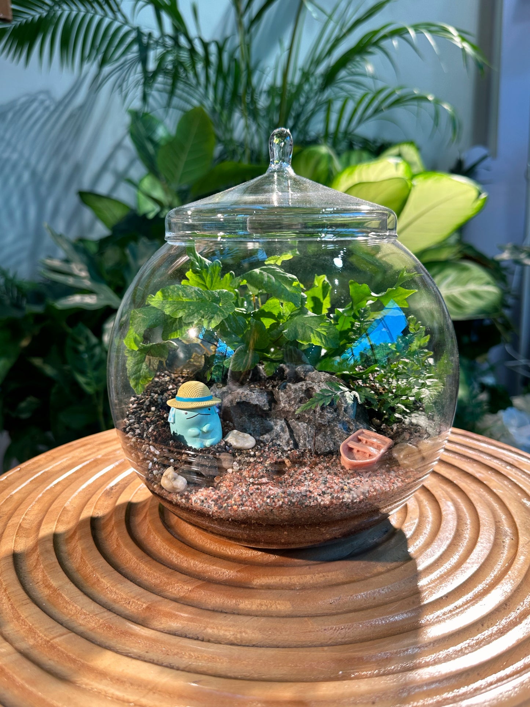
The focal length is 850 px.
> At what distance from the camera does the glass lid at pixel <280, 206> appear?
46.2 centimetres from the camera.
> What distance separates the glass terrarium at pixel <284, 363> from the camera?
Estimated at 45.1 centimetres.
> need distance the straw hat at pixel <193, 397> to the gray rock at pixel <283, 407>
I'd say 4.8 centimetres.
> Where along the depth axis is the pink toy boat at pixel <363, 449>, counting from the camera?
It's about 44.7 centimetres away.
